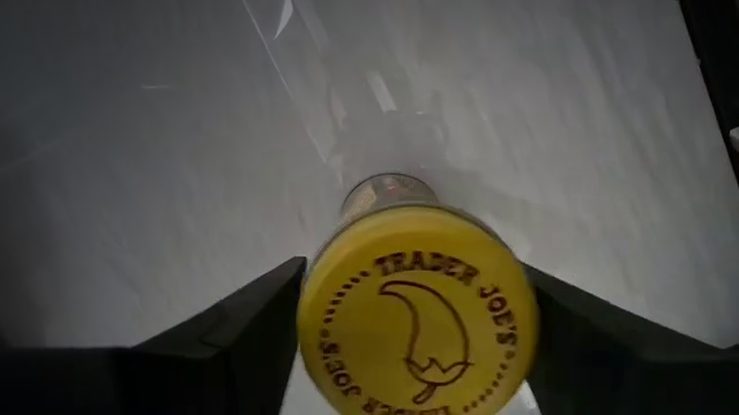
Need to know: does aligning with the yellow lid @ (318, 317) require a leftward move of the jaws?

yes

